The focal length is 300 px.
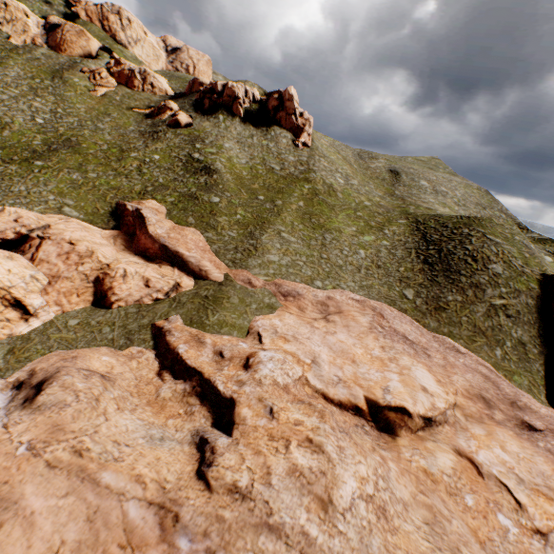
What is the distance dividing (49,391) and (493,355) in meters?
34.0

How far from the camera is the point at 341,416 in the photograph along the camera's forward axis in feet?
59.5

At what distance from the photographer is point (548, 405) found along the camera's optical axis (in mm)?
25615

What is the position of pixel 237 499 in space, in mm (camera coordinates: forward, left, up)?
(11935, 1513, -8652)

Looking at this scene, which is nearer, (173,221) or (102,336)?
(102,336)

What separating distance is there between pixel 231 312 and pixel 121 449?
1367 cm

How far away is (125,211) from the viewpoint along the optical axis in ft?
117

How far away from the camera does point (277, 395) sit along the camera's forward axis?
1756 cm

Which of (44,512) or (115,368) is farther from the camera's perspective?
(115,368)

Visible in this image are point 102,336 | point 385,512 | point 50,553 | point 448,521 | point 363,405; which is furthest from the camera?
point 102,336

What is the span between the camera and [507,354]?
1115 inches

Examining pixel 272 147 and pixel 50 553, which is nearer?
pixel 50 553

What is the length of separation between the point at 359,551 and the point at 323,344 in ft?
43.6

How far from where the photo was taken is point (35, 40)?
214 feet

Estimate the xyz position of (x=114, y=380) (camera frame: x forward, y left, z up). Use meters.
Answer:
(18.06, 9.39, -5.99)

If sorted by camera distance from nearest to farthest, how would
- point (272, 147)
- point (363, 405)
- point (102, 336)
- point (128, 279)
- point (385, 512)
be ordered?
point (385, 512), point (363, 405), point (102, 336), point (128, 279), point (272, 147)

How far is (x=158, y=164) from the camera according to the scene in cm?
4619

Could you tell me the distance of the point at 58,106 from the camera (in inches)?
2133

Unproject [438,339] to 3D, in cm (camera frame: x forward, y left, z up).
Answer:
(2673, -1447, -556)

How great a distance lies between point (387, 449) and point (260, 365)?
8723mm

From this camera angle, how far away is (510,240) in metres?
37.4

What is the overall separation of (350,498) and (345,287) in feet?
70.7

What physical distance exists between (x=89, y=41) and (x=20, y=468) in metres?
86.2
